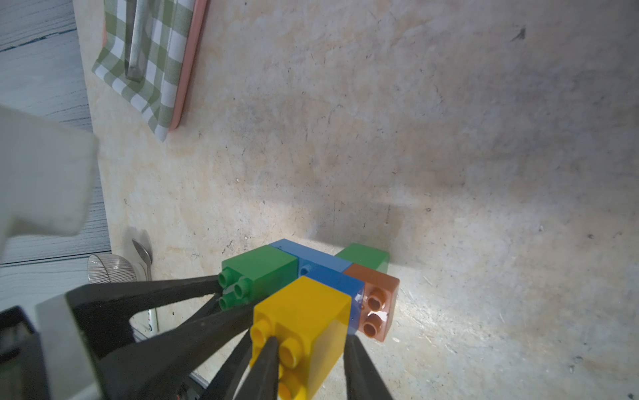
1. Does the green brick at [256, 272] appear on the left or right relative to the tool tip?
Left.
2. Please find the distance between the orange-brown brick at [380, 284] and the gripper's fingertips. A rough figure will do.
The orange-brown brick at [380, 284] is 5 centimeters away.
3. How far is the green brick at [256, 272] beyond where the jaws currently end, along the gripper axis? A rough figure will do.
Something like 3 centimeters.
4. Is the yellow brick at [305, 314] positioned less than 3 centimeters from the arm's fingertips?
yes
